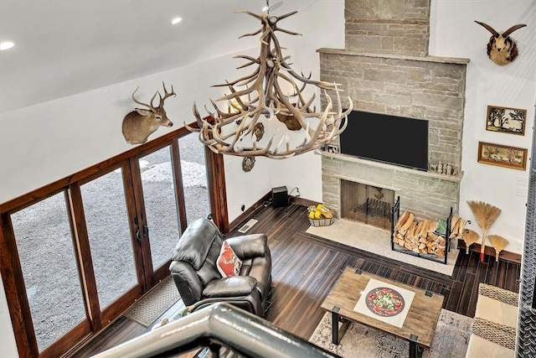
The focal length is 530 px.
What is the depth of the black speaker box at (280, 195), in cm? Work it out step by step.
Edge pixels: (280, 186), (280, 207)
Actual size ≈ 37.2 cm
Size in pixels = 207 − 186 = 21 px
Distance from the camera = focal length × actual size ÷ size in pixels = 530 × 37.2 ÷ 21 = 938.9 cm
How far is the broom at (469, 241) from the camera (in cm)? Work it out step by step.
Edge pixels: (467, 229), (467, 254)
Actual size ≈ 36.4 cm
Size in pixels = 254 − 229 = 25 px
Distance from the camera = focal length × actual size ÷ size in pixels = 530 × 36.4 ÷ 25 = 771.7 cm
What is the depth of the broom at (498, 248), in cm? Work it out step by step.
Edge pixels: (488, 234), (498, 261)
Actual size ≈ 39.7 cm
Size in pixels = √((498 − 488)² + (261 − 234)²) = 29 px
Distance from the camera = focal length × actual size ÷ size in pixels = 530 × 39.7 ÷ 29 = 725.6 cm
